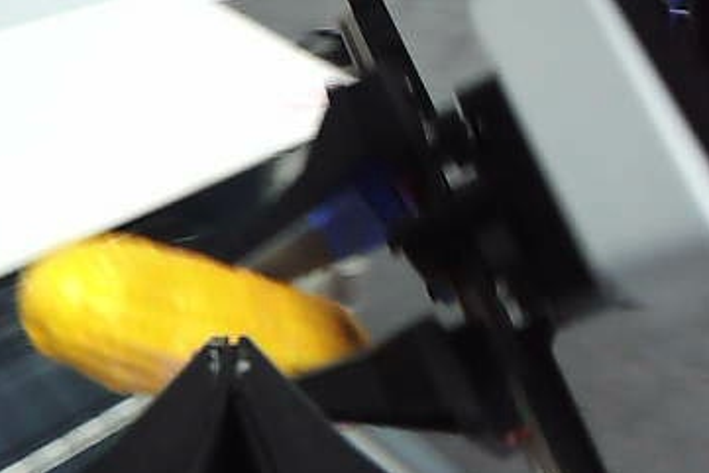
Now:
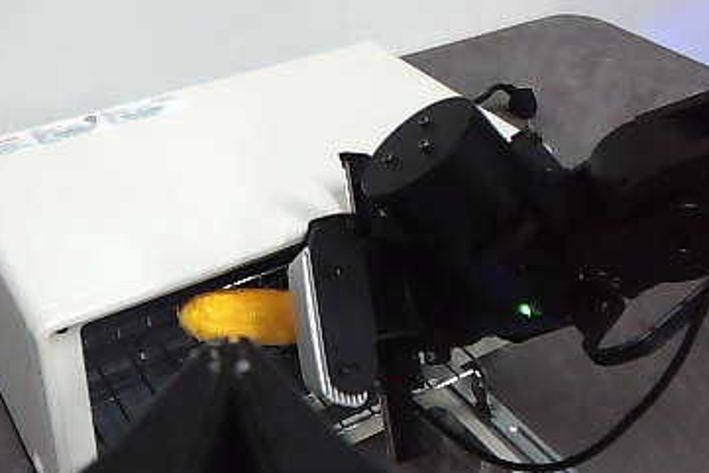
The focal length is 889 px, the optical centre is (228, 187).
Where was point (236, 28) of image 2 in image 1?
out of view
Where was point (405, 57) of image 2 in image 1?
[222, 3]
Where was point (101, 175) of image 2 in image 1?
out of view
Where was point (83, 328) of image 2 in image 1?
out of view
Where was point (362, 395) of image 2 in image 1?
hidden
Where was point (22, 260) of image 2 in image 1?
out of view
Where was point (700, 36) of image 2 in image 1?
out of view
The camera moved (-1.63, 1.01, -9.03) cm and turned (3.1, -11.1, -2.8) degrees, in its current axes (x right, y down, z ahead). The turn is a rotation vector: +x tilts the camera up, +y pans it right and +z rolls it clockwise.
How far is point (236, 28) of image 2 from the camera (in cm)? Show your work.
Match in image 1: out of view, so can't triangulate
Estimated depth ≈ 101.1 cm
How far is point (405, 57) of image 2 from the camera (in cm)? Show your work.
Match in image 1: (222, 3)
Lens distortion: small
With the camera's turn undone = (222, 3) rotated by (-3.1, 11.1, 2.8) degrees = (403, 54)
Shift in y = 54 − 57 = -3 px, too small to triangulate
Estimated depth ≈ 114.5 cm
